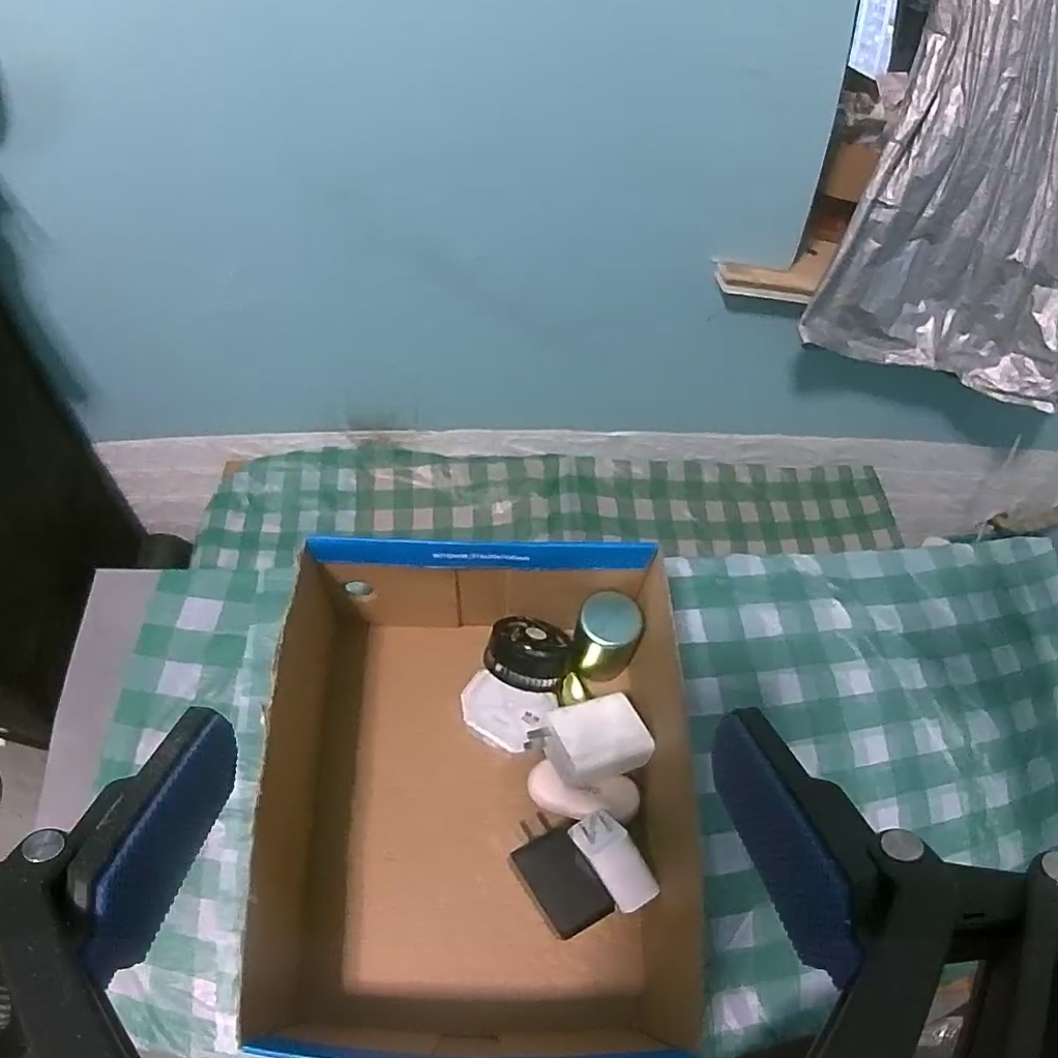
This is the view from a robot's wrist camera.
If the robot picked up the black adapter at (563,885), it would carry it to the cardboard box at (310,769) by moving it to the left in the frame.
The horizontal direction the cardboard box at (310,769) must move in the image to reach the white charger at (599,738) is right.
In this photo, the way the cardboard box at (310,769) must go, left or right, to reach the gold tin at (607,637) is right.
Toward the black-lidded jar at (527,650), the black adapter at (563,885) must move in the image in this vertical direction: up.
The side of the image the black-lidded jar at (527,650) must move toward to reach the cardboard box at (310,769) is the left.
Vertical direction in the photo, the gold tin at (607,637) to the black adapter at (563,885): down.
